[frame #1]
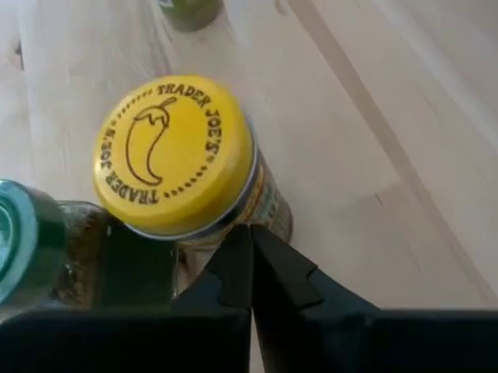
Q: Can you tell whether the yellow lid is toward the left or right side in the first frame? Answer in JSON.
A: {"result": "left"}
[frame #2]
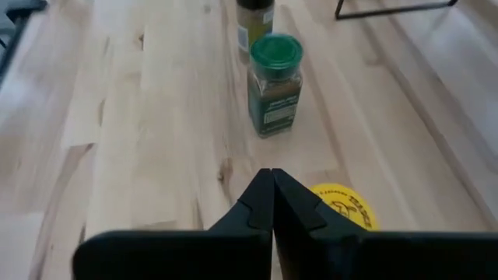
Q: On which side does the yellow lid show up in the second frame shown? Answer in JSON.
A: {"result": "right"}
